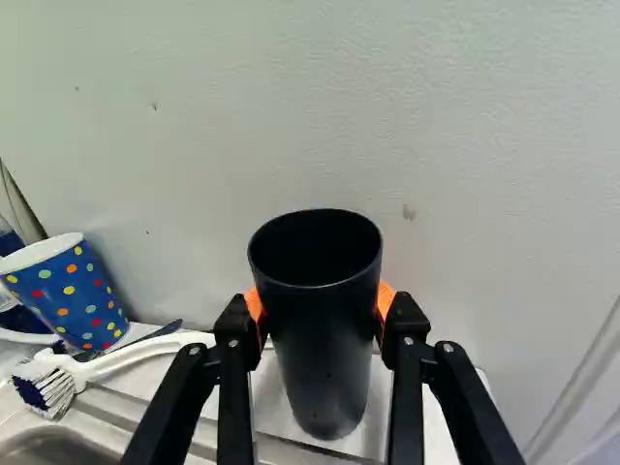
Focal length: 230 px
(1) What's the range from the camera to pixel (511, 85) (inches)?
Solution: 5.0 inches
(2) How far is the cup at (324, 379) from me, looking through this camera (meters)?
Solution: 0.133 meters
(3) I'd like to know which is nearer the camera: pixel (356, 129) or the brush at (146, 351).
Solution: pixel (356, 129)
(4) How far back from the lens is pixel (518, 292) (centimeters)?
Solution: 18.1 centimeters
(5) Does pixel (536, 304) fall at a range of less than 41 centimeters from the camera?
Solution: yes
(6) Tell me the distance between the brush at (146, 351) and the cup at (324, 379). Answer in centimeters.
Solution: 25.4 centimeters
